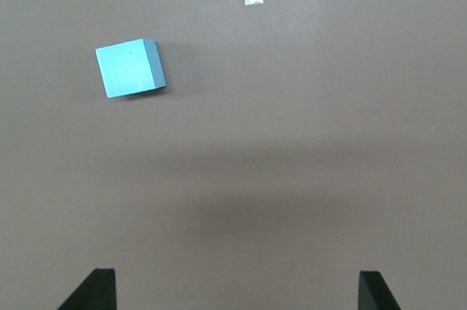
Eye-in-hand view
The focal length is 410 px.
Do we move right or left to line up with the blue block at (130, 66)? Left
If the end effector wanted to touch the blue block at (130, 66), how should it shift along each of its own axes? Left 15.0 centimeters, up 10.1 centimeters, forward 33.5 centimeters
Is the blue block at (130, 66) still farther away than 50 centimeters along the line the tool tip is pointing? No
